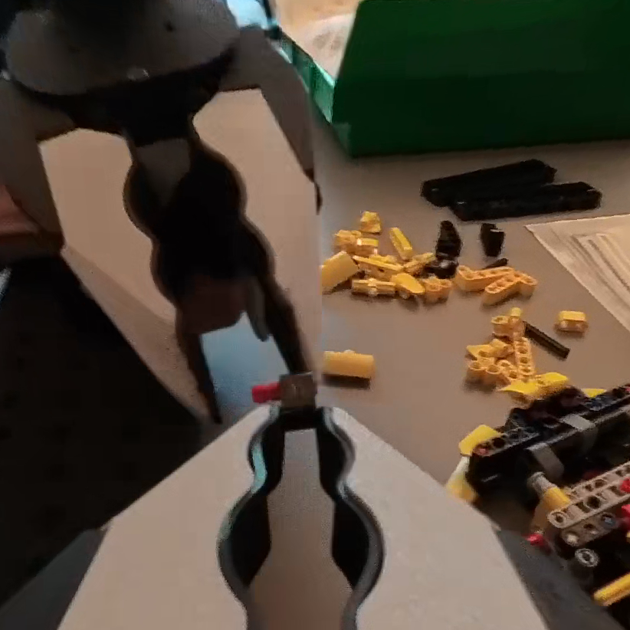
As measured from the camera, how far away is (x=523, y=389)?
0.25 metres

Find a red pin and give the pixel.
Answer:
(264,392)

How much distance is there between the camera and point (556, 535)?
0.648 ft

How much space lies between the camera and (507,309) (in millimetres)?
357

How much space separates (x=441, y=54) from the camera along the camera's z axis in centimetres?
49.0

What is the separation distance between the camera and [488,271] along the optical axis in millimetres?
373

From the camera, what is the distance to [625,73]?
53.0 cm

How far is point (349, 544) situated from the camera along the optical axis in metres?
0.10

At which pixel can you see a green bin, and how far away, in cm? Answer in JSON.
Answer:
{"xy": [513, 75], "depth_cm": 51.2}

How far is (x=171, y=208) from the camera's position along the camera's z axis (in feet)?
0.75
